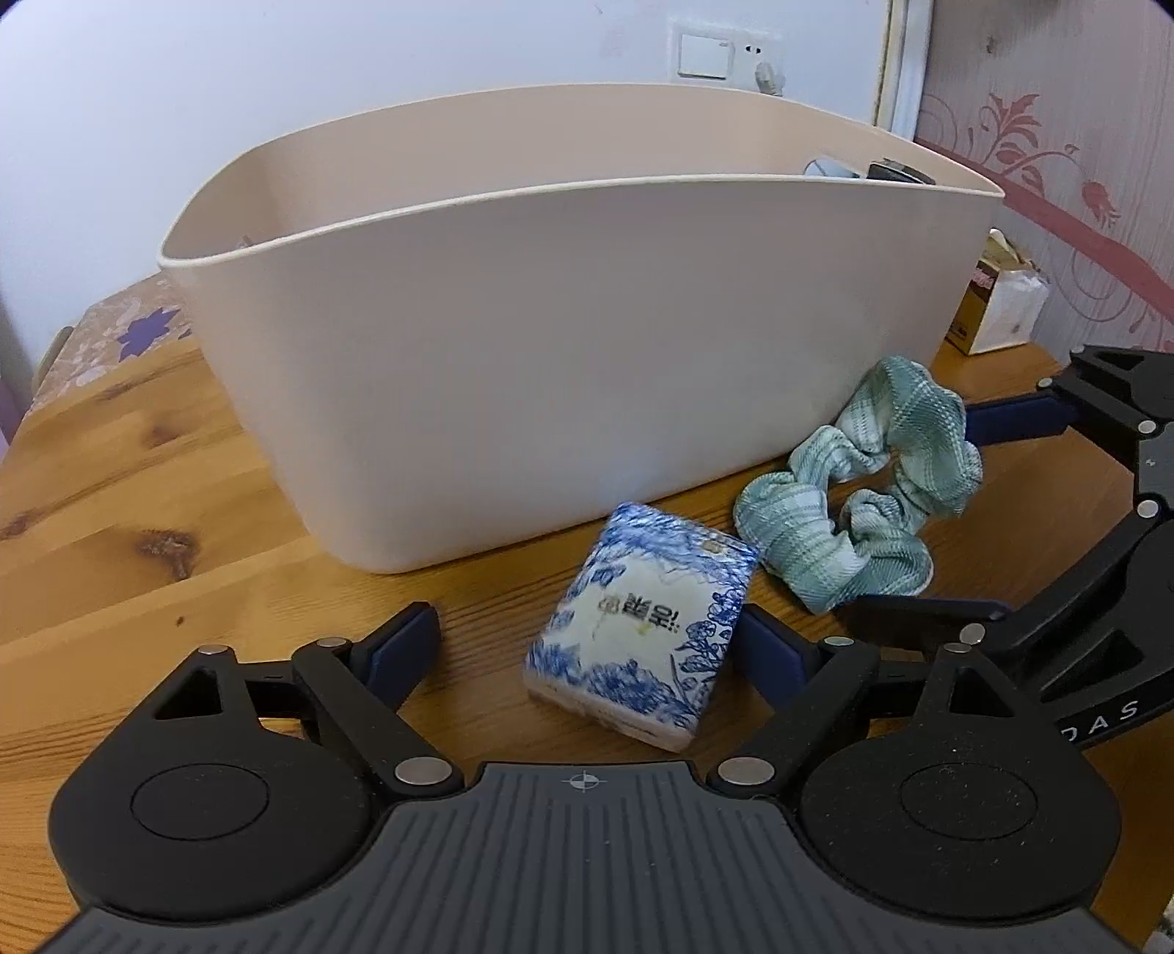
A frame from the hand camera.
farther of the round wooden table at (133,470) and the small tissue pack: the round wooden table
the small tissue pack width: 46mm
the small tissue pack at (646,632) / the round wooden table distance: 258mm
